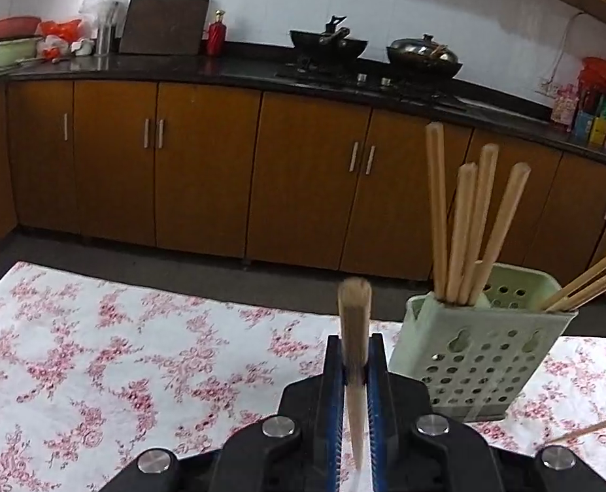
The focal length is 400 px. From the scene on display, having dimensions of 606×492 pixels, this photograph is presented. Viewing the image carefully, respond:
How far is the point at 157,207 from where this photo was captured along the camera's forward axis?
1486 mm

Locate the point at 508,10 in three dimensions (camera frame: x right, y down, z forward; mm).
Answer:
(953, -1157, 1522)

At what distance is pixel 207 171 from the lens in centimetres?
141.0

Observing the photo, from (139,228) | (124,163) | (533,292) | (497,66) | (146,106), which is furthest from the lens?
(497,66)

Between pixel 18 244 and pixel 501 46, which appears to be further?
pixel 501 46

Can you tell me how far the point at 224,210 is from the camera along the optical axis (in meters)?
1.486

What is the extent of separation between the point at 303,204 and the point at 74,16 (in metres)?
1.606

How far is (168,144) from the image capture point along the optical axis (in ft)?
4.460

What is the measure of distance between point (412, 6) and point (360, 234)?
3.578 ft

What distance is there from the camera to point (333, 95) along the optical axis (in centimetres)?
127.0

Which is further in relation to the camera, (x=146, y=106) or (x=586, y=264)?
(x=586, y=264)

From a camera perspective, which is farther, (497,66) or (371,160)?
(497,66)

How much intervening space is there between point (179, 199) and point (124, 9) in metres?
1.069

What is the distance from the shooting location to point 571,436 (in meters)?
0.296

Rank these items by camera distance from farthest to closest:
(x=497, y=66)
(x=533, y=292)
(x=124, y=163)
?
(x=497, y=66)
(x=124, y=163)
(x=533, y=292)

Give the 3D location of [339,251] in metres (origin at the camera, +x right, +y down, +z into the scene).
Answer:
(0.141, 0.020, 1.555)

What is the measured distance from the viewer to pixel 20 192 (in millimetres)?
1465

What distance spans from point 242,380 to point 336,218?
1.173 meters

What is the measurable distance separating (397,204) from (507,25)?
1119 mm

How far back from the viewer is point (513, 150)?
1319 mm

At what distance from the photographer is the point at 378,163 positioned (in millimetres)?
1379

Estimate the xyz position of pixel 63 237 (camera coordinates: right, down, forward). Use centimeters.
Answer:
(-110.0, -3.8, 161.1)

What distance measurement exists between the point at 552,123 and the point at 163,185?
186.5cm
